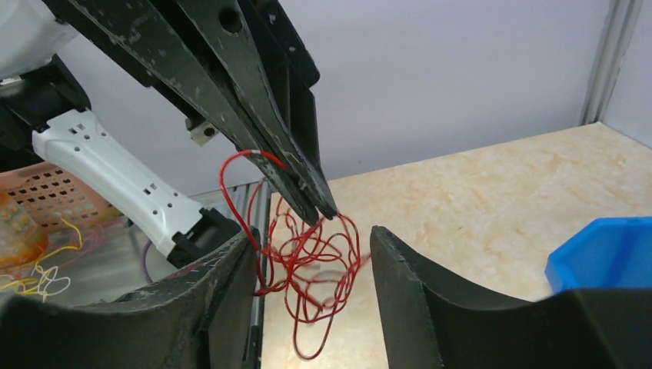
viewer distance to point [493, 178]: 61 cm.
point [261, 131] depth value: 13 cm.
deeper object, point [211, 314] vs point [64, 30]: Point [64, 30].
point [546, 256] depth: 45 cm.
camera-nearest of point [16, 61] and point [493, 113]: Point [16, 61].
